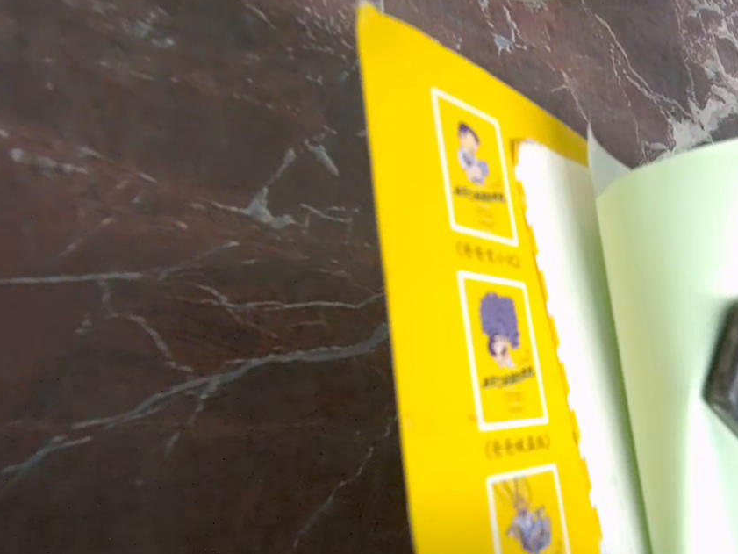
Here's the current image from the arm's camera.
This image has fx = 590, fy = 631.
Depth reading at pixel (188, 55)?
16.1 cm
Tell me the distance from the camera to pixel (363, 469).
15.2 cm
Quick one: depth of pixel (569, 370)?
9.3 cm
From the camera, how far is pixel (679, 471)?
8.6 cm
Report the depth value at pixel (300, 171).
16.5 cm
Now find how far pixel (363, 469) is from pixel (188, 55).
10.1 cm
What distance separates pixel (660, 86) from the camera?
24.4 cm
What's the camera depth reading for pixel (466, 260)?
8.7 cm
